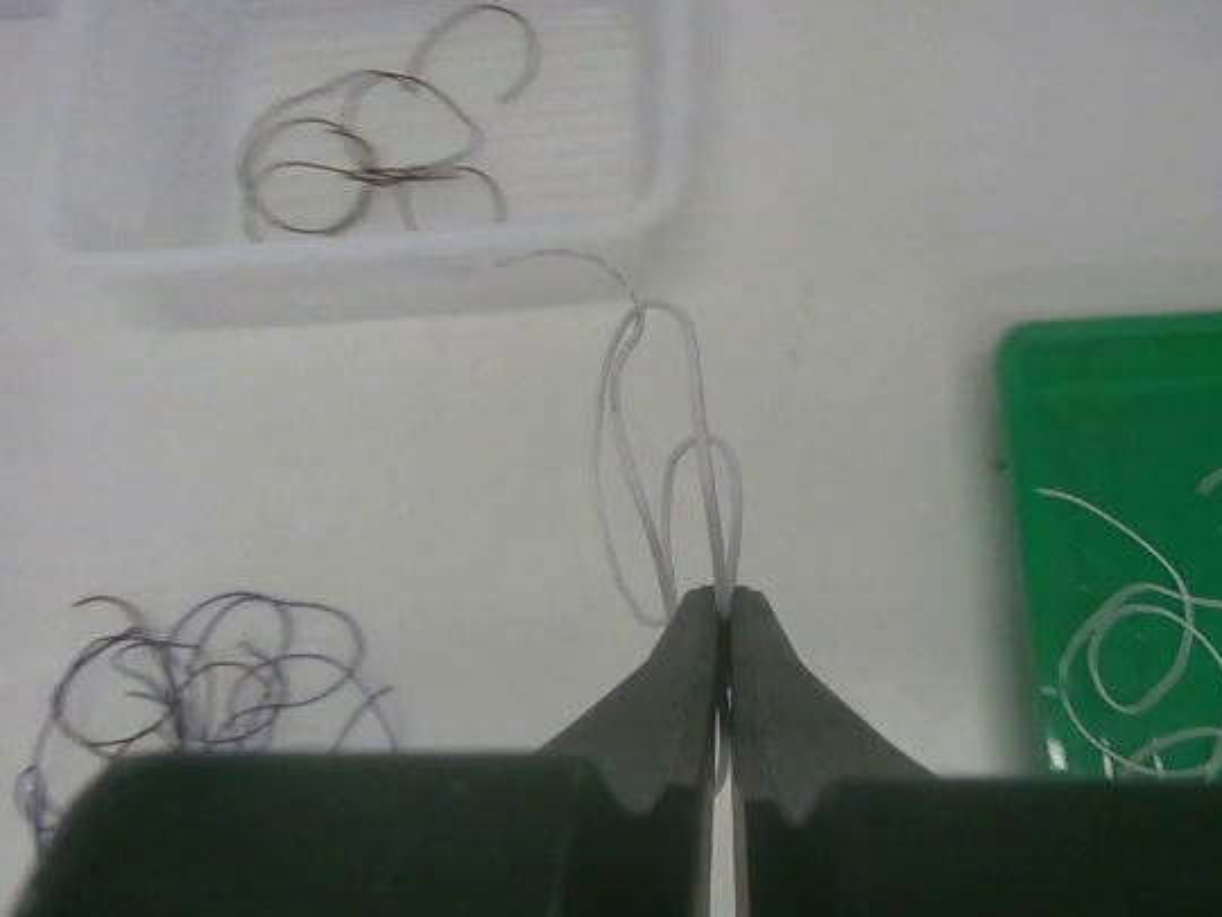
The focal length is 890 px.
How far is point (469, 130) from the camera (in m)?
0.61
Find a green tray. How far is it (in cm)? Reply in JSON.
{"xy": [1123, 406], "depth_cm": 52.9}
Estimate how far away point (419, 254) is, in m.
0.46
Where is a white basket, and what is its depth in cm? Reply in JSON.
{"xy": [184, 48], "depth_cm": 55.1}
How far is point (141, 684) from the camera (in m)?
0.51
